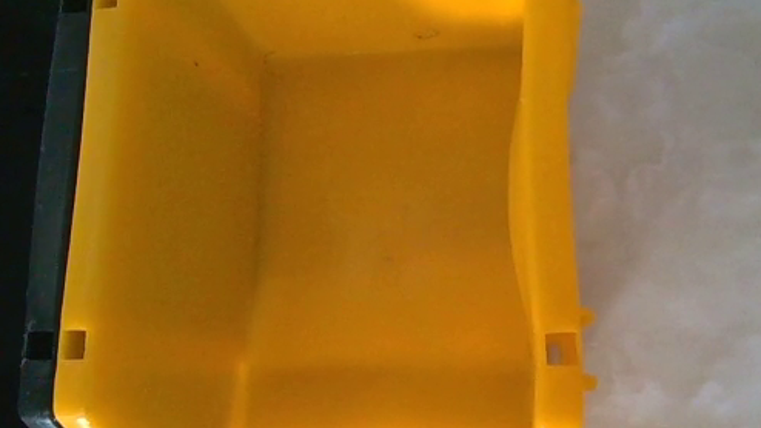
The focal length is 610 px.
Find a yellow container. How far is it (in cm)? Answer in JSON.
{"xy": [322, 319], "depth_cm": 21.4}
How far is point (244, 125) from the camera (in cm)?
20.8
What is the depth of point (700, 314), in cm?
20.2
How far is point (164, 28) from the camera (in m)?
0.16
